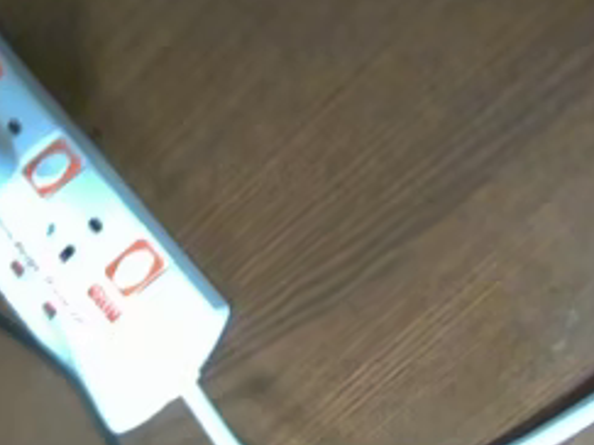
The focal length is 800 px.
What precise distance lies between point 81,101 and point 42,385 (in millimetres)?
129

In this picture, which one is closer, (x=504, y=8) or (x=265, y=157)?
(x=504, y=8)

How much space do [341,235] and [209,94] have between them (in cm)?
8.1

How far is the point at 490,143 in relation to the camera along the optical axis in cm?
30.8

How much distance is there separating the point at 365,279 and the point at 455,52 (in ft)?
0.316

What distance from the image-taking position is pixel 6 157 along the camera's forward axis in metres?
0.308

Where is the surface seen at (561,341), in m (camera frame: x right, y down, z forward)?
(0.099, 0.044, 0.309)

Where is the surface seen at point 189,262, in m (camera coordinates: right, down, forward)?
(-0.045, 0.017, 0.331)

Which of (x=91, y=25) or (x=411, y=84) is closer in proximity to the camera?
(x=411, y=84)

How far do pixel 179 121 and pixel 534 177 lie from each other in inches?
5.70

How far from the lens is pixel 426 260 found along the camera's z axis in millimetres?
317

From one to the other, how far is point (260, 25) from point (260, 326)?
12.5 cm

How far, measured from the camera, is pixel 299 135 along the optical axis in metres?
0.324

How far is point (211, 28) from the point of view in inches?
12.91

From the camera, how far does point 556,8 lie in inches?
11.77

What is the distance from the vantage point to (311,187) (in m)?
0.324

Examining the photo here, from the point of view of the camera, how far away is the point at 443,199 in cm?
31.4

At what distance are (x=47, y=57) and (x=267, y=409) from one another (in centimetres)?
18.1

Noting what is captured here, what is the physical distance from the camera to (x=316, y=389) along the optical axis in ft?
1.086

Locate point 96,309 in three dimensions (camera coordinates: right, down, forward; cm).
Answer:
(-8.2, 3.5, 32.2)

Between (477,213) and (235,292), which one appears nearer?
(477,213)
